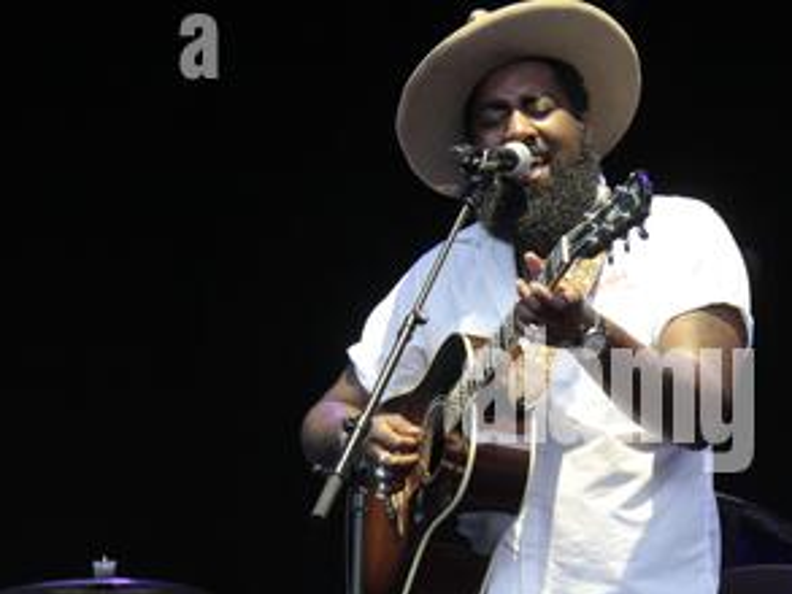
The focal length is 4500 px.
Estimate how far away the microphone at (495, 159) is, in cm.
784.0
